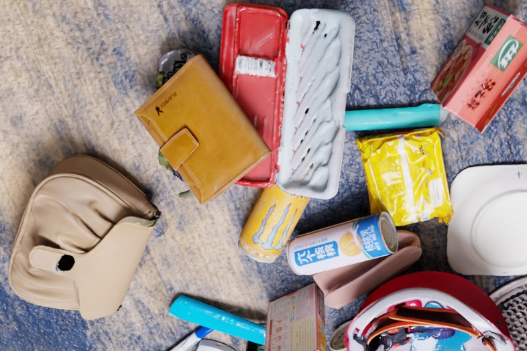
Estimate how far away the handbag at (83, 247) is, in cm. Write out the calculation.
Edge pixels: (103, 161), (40, 305)
True size ~ 19.5 cm
Apparent size = sqrt((103 - 40)**2 + (305 - 161)**2) = 157 px
Focal length ~ 620 px
Depth = focal length * true size / apparent size = 620 * 19.5 / 157 = 77.0 cm
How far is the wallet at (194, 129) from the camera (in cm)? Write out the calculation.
Edge pixels: (164, 82), (238, 180)
True size ~ 13.6 cm
Apparent size = sqrt((238 - 164)**2 + (180 - 82)**2) = 123 px
Depth = focal length * true size / apparent size = 620 * 13.6 / 123 = 68.6 cm
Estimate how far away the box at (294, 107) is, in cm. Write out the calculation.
Edge pixels: (297, 9), (296, 195)
True size ~ 20.7 cm
Apparent size = sqrt((297 - 296)**2 + (195 - 9)**2) = 186 px
Depth = focal length * true size / apparent size = 620 * 20.7 / 186 = 69.0 cm
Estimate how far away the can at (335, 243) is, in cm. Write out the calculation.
Edge pixels: (287, 260), (396, 230)
True size ~ 14.2 cm
Apparent size = sqrt((396 - 287)**2 + (260 - 230)**2) = 113 px
Depth = focal length * true size / apparent size = 620 * 14.2 / 113 = 77.9 cm
